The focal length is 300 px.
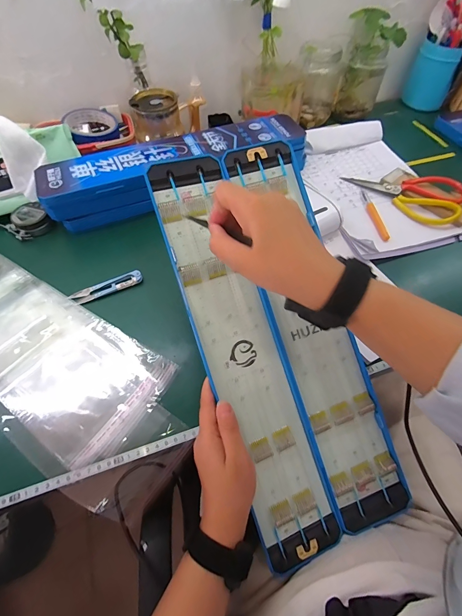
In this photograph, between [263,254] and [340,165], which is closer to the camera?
[263,254]

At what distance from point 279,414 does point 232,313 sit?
124 mm

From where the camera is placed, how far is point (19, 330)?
39.2 cm

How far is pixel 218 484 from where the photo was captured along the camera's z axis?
287 millimetres

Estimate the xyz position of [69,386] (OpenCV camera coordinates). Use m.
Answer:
(-0.185, 0.091, 0.349)

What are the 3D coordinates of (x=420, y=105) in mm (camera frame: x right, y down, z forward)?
(478, -510, 767)

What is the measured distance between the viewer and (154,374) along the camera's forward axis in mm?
359

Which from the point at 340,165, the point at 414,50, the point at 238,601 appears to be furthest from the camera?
the point at 414,50

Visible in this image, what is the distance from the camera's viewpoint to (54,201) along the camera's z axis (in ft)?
1.465

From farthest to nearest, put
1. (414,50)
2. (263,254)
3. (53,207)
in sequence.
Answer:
1. (414,50)
2. (53,207)
3. (263,254)

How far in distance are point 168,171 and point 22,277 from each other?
0.277 meters

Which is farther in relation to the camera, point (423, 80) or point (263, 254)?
point (423, 80)

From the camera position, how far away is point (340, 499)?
0.345m

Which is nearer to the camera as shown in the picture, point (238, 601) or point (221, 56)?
point (238, 601)

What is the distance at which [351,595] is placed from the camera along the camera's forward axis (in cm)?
26.6

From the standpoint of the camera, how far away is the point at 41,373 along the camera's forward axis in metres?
0.366

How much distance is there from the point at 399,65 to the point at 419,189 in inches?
17.08

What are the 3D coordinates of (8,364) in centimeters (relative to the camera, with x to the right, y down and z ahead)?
(-27.1, 6.9, 37.0)

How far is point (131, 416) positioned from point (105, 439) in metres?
0.033

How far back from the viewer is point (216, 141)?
0.522 meters

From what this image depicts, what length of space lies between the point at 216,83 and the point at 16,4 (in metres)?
0.346

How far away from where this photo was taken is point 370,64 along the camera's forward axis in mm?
629

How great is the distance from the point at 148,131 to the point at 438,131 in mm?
640
